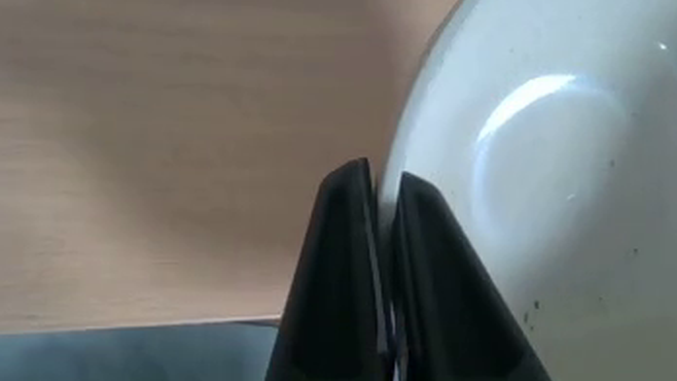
[request] I want to know how far point x=621, y=346 is from the camera. Report lengths in cm.
[reply] Measured from the camera, point x=621, y=346 is 16.9 cm away.
[request] How far from the camera would you say point x=148, y=90 is? Report lengths in cm.
[reply] In this image, the depth of point x=148, y=90 is roughly 18.7 cm.
[request] How far into the scene is point x=69, y=127, counting from the camera? Report lengths in cm.
[reply] Looking through the camera, point x=69, y=127 is about 17.3 cm away.
[request] Please report the distance between the lens and the wooden countertop near x=4, y=55. Report lengths in cm.
[reply] From where the picture was taken, the wooden countertop near x=4, y=55 is about 16.9 cm away.
[request] Please tell me the depth of point x=483, y=131 as seen from the camera. Report lengths in cm.
[reply] The depth of point x=483, y=131 is 16.0 cm.
[request] For this image, determine the depth of point x=76, y=137. Report lengths in cm.
[reply] The z-distance from the camera to point x=76, y=137 is 17.4 cm.
